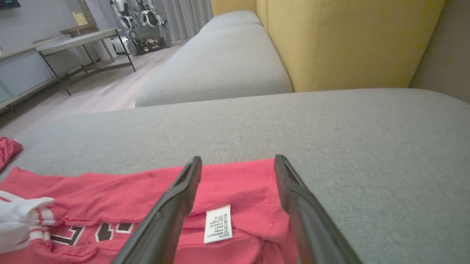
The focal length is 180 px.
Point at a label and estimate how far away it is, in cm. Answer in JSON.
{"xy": [218, 223], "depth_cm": 16.4}
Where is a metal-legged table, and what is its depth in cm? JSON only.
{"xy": [73, 40], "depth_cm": 162.5}
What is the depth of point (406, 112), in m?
0.296
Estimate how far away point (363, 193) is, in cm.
19.5
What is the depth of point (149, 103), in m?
0.621
